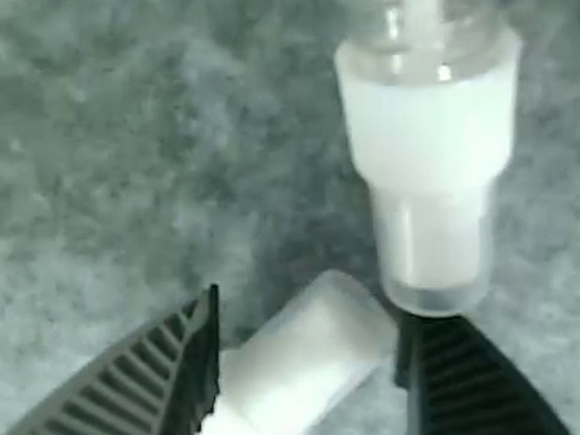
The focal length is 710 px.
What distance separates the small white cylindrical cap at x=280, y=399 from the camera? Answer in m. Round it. Roughly 0.13 m.
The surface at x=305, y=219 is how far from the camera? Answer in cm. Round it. Approximately 13 cm.
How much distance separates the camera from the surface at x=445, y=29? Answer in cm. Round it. 9 cm or so.
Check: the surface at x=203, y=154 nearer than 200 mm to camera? Yes.
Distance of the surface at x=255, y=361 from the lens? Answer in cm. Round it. The depth is 13 cm.
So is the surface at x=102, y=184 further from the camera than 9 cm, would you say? Yes.
